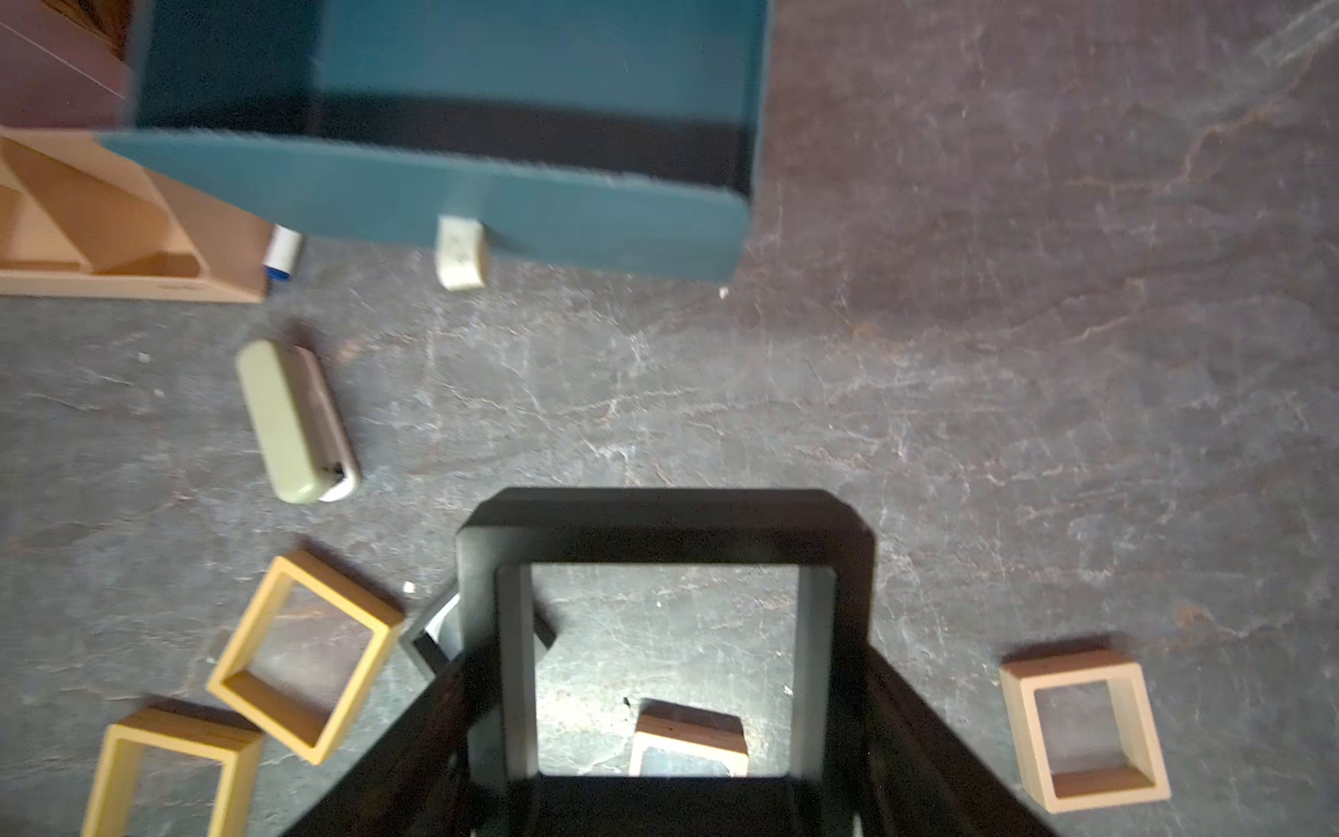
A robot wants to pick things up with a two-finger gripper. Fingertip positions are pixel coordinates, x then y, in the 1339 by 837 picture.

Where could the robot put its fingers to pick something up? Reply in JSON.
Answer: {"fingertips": [[336, 623], [364, 558]]}

